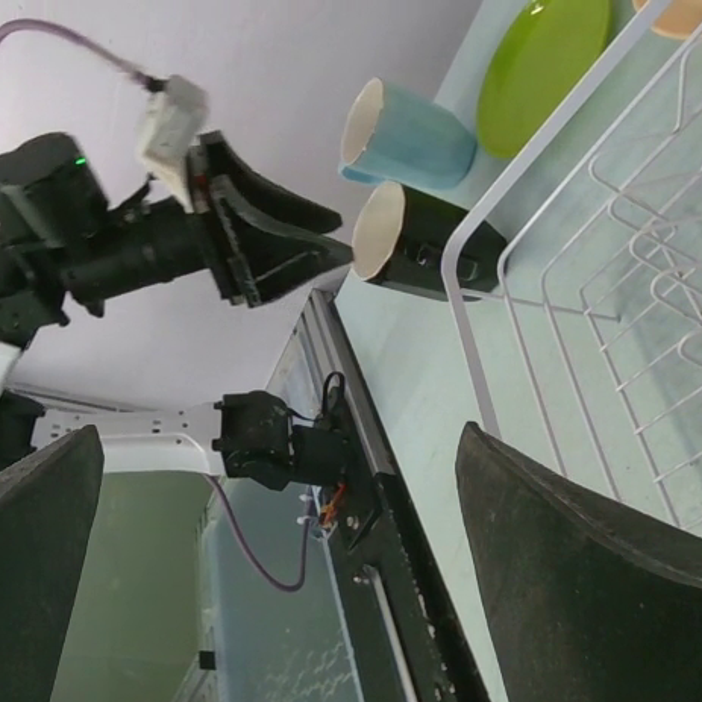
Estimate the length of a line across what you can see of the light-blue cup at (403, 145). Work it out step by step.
Physical size ~ 12.9 cm
Opposite edges: (345, 121), (467, 172)
Apparent size = sqrt((467 - 345)**2 + (172 - 121)**2) = 132 px
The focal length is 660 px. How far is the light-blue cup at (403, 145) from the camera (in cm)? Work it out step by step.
Depth = focal length * physical size / apparent size = 660 * 12.9 / 132 = 64.5 cm
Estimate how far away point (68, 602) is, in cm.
12.5
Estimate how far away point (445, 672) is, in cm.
49.5
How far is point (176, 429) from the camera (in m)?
0.662
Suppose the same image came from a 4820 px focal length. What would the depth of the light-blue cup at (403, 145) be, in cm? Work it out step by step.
Depth = focal length * physical size / apparent size = 4820 * 12.9 / 132 = 471.0 cm
